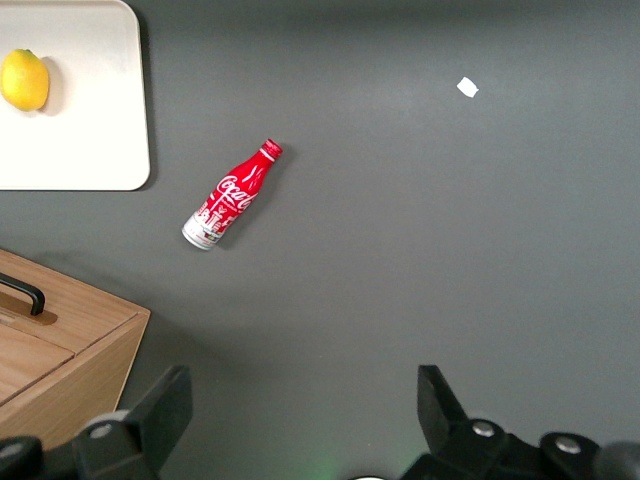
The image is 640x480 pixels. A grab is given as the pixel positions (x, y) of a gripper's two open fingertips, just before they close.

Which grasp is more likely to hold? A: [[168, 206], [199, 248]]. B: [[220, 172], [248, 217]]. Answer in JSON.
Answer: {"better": "B", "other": "slips"}

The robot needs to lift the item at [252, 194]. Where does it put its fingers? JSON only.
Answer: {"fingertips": [[218, 177], [255, 210]]}

